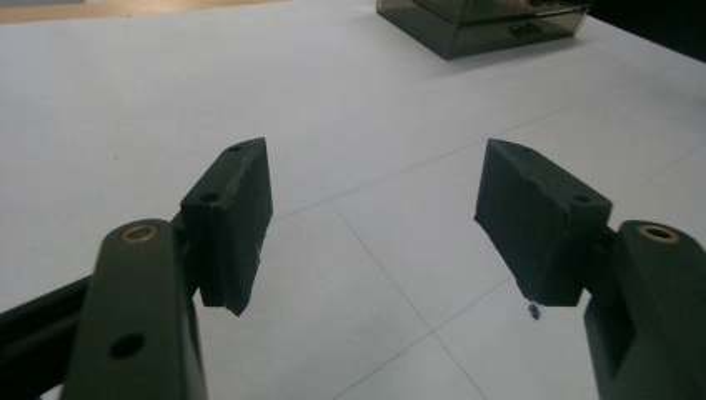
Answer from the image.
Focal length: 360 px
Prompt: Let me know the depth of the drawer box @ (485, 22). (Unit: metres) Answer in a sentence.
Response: The distance between the lens and the drawer box @ (485, 22) is 0.359 m.

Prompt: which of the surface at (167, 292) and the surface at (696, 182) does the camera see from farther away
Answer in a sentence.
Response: Of the surface at (167, 292) and the surface at (696, 182), the camera is farther from the surface at (696, 182).

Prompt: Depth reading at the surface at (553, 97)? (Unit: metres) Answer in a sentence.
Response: The z-distance from the camera to the surface at (553, 97) is 0.342 m.

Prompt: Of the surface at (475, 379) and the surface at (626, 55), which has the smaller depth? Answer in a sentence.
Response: When the surface at (475, 379) and the surface at (626, 55) are compared by distance to the camera, the closer is the surface at (475, 379).

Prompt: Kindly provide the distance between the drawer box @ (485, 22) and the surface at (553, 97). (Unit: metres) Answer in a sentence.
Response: The estimated distance from the surface at (553, 97) to the drawer box @ (485, 22) is 0.100 m.

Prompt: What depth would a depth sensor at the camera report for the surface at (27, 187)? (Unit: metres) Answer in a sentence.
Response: The distance between the lens and the surface at (27, 187) is 0.191 m.

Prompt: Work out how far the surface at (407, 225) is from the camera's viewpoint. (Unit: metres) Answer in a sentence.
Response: The estimated depth of the surface at (407, 225) from the camera is 0.209 m.

